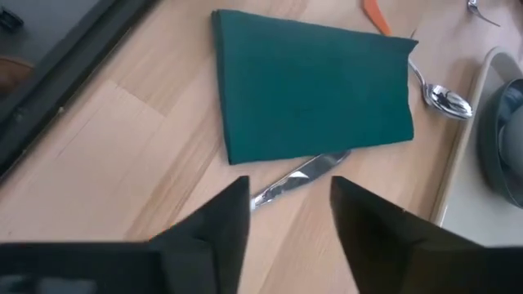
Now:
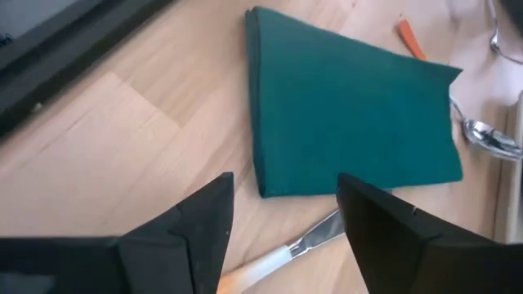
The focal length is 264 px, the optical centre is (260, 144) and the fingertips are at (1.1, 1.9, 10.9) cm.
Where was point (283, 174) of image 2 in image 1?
[248, 147]
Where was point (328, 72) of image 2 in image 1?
[287, 57]
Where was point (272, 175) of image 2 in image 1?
[238, 149]
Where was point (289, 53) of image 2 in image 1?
[251, 47]
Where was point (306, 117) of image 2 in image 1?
[267, 99]
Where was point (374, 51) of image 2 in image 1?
[334, 31]
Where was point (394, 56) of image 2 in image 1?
[354, 33]
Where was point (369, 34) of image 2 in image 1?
[332, 13]
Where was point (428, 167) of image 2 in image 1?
[381, 130]
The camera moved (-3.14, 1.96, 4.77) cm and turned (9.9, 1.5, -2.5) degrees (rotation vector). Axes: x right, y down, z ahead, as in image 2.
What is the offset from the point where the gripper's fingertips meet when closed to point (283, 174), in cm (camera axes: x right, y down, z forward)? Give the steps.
Same point in image 1: (248, 147)
Lens distortion: small
Corrected for the turn = (248, 147) rotated by (-9.9, -1.5, 2.5) degrees = (240, 193)
Disparity in x = 240 - 283 = -43 px
Pixels from centre = 240 - 260 = -20 px
Depth = (focal length × move right - pixels from centre × move ahead) / disparity = (264 × (-3.14) - (-20) × 4.77) / (-43) = (-828.96 - (-95.4)) / (-43) = -733.56 / (-43) = 17.1 cm
Right of the camera = (x - centre x) × depth / focal length = (283 - 260) × 17.1 / 264 = 1.5 cm
Down from the camera = (y - centre y) × depth / focal length = (174 - 144) × 17.1 / 264 = 1.9 cm
From the fingertips = (right, down, depth) - fingertips = (1.5, 1.9, 17.1) - (1.1, 1.9, 10.9) = (0.4, 0.0, 6.2) cm
Between the fingers? no
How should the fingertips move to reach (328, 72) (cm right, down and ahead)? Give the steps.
Same point in image 1: (287, 57)
Lens distortion: small
Corrected for the turn = (287, 57) rotated by (-9.9, -1.5, 2.5) degrees = (282, 106)
Disparity in x = 282 - 328 = -46 px
Pixels from centre = 282 - 260 = 22 px
Depth = (focal length × move right - pixels from centre × move ahead) / disparity = (264 × (-3.14) - 22 × 4.77) / (-46) = (-828.96 - 104.94) / (-46) = -933.9 / (-46) = 20.3 cm
Right of the camera = (x - centre x) × depth / focal length = (328 - 260) × 20.3 / 264 = 5.2 cm
Down from the camera = (y - centre y) × depth / focal length = (72 - 144) × 20.3 / 264 = -5.5 cm
From the fingertips = (right, down, depth) - fingertips = (5.2, -5.5, 20.3) - (1.1, 1.9, 10.9) = (4.1, -7.4, 9.4) cm
Between the fingers? no
